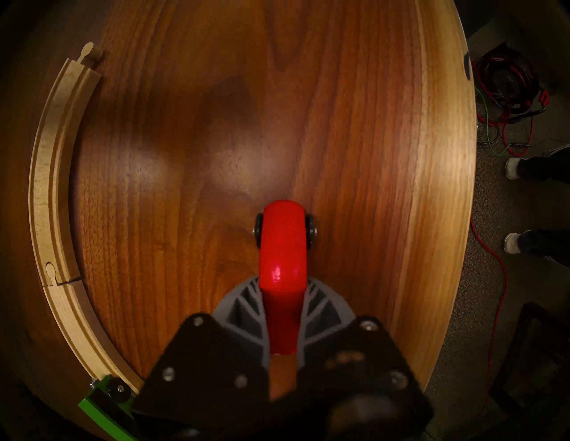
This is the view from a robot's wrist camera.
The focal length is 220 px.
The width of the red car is 2.2cm.
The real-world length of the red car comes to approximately 8.0cm.
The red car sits 10.1cm from the camera.
